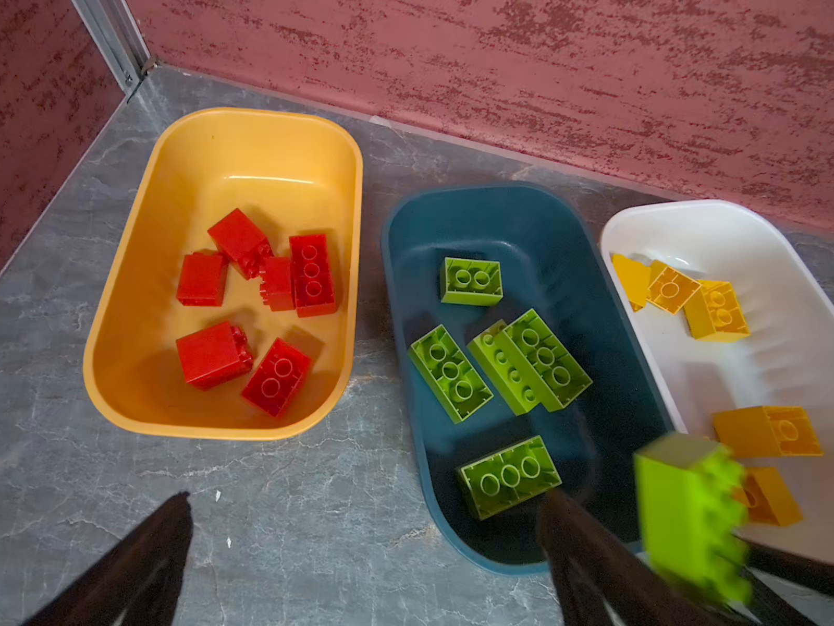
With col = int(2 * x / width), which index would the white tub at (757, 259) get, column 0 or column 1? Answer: Column 1.
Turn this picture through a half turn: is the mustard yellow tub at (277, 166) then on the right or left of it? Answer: Right.
